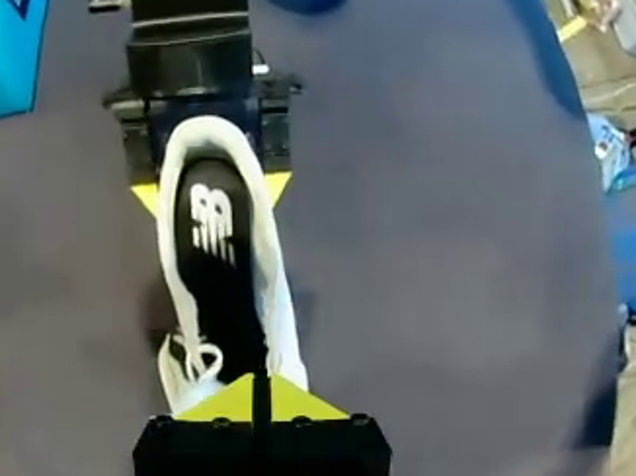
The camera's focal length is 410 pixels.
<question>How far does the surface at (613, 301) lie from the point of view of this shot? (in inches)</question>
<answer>~16.7 in</answer>
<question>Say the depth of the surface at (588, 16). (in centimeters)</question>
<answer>~152.7 cm</answer>
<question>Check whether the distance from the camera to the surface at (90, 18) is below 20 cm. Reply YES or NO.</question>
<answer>NO</answer>
